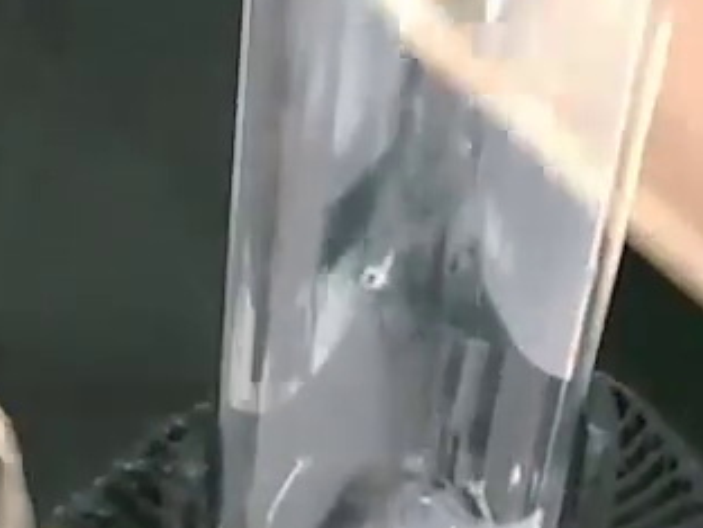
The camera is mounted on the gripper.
As far as I can tell, the spot at pixel (140, 50) is 8.2 in from the camera.
Between the spot at pixel (93, 142) and the spot at pixel (158, 511), the one lying at greater depth is the spot at pixel (93, 142).
The spot at pixel (68, 405) sits 9.3 in from the camera.
